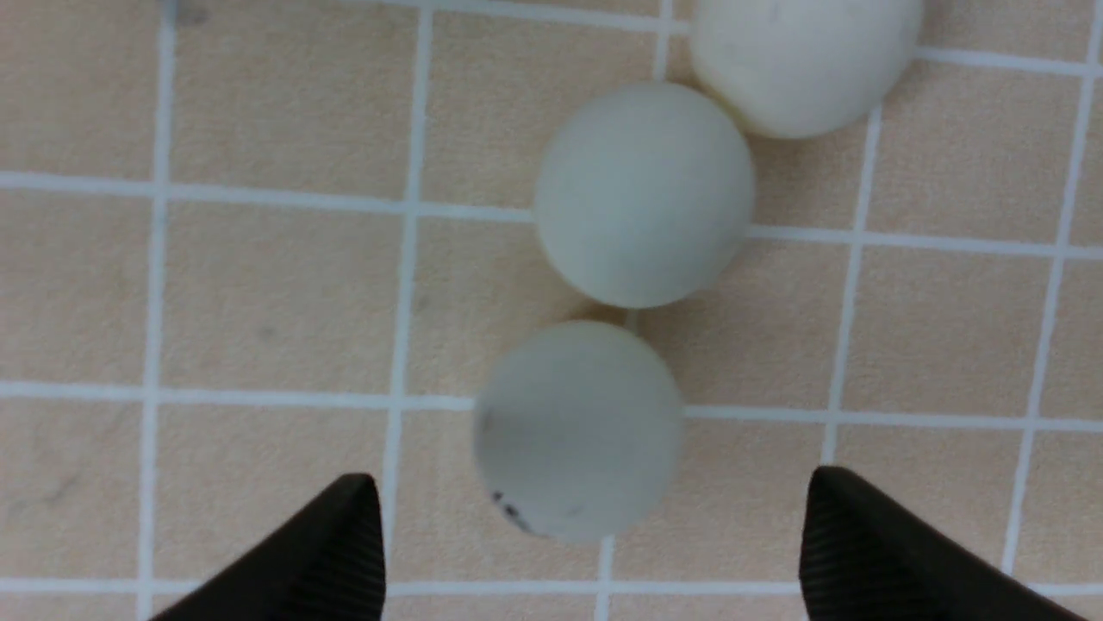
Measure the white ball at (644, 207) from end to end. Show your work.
Physical size ~ 3.9 cm
Opposite edges: (644, 83), (644, 307)
Size in pixels = 307 - 83 = 224 px
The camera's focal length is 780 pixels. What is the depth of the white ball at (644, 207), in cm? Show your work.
Depth = focal length * physical size / size in pixels = 780 * 3.9 / 224 = 13.6 cm
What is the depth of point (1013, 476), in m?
0.183
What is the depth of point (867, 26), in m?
0.129
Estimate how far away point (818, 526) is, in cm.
11.1
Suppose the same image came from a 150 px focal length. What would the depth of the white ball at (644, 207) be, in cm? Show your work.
Depth = focal length * physical size / size in pixels = 150 * 3.9 / 224 = 2.6 cm
